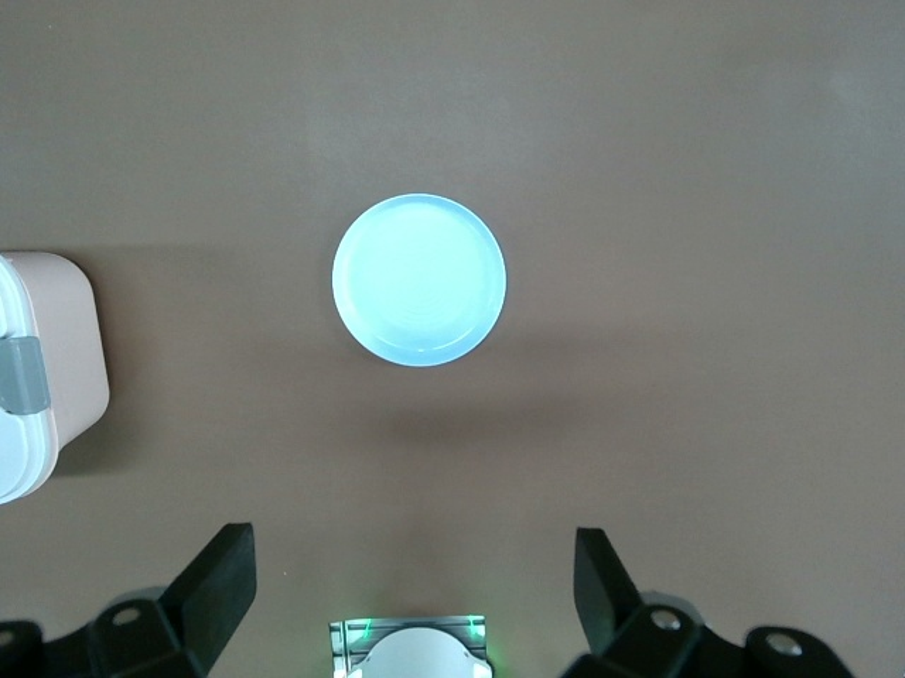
Before I do anything, I need to know how wide the light blue plate located at (419, 269) is.
=> 7.3in
